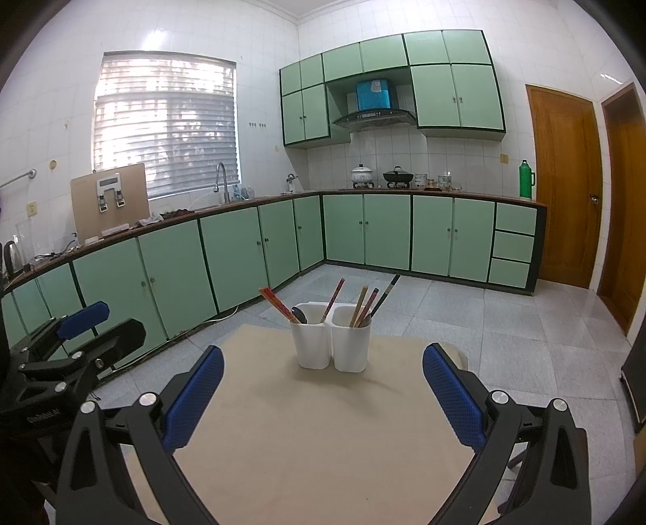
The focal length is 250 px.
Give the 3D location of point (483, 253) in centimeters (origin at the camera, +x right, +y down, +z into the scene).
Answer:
(132.5, -18.0, 175.0)

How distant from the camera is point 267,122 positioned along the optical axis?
2.335 m

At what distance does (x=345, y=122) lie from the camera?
6.964 ft

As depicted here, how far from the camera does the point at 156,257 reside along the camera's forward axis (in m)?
1.212

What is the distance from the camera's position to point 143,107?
122.3 centimetres

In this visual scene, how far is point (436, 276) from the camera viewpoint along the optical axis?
2.072 metres

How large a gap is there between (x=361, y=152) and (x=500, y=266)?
76.05 inches

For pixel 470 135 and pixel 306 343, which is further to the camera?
pixel 470 135

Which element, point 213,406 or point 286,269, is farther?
point 286,269

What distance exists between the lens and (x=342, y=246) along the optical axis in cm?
254.5

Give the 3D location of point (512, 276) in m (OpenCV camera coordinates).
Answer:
(1.587, 0.015, 1.641)

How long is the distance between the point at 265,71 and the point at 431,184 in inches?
88.99

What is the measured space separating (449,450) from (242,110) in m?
2.832

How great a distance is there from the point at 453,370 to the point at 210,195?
7.565 ft

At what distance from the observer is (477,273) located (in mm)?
1834

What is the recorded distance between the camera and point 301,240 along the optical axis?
7.604 feet

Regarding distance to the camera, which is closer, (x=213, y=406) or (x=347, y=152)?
(x=213, y=406)
